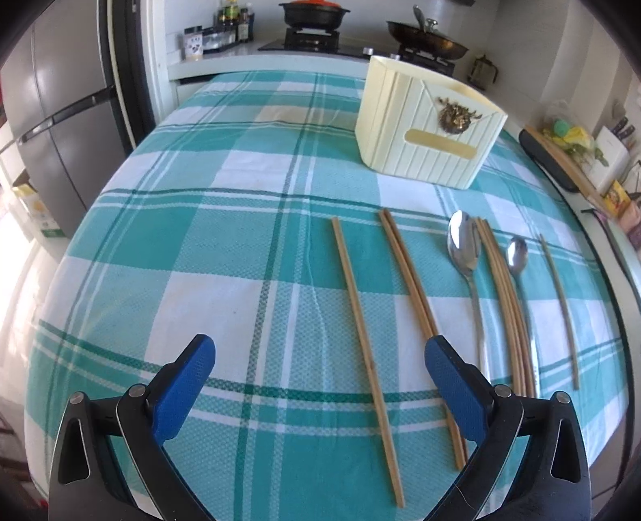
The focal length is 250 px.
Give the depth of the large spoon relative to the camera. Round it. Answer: around 0.21 meters
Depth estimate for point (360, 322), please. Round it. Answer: around 0.17 meters
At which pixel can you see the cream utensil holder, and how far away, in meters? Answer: (428, 126), 0.22 meters
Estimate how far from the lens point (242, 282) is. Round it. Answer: around 0.18 meters
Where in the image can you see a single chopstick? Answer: (363, 346)
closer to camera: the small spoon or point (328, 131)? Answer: the small spoon
